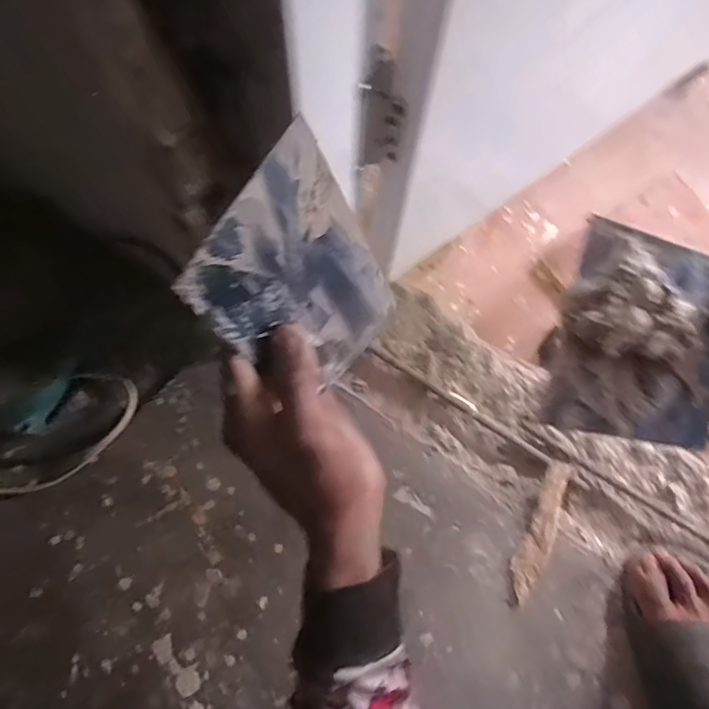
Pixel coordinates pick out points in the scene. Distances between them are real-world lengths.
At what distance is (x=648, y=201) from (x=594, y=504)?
2.299ft

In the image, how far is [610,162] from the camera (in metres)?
1.003

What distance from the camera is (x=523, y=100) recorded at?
101.6 cm

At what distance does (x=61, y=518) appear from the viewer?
530 millimetres

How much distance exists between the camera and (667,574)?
1.617 ft

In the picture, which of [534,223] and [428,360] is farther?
[534,223]

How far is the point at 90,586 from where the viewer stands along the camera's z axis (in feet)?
1.661

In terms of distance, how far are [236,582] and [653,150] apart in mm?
1067

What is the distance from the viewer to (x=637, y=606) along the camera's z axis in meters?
0.495

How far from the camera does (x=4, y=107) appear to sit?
22.53 inches

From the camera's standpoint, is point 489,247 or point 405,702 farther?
point 489,247

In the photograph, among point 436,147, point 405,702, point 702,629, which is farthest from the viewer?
point 436,147

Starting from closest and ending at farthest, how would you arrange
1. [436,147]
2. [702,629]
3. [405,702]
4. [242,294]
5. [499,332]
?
[242,294], [405,702], [702,629], [499,332], [436,147]

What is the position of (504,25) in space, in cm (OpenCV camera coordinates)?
(28.7, -62.8, 96.1)

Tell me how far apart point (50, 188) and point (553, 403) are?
0.632 meters

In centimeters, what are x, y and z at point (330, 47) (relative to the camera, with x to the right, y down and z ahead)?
(-1.3, -16.8, 27.5)

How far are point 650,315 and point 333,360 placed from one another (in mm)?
196

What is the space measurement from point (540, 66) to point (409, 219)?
1.265ft

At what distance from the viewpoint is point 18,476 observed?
54.6cm

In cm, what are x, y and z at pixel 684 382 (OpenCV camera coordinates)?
(20.5, 1.7, 31.3)

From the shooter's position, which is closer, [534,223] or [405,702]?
[405,702]

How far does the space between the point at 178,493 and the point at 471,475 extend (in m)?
0.317

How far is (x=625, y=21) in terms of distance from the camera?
0.925 metres
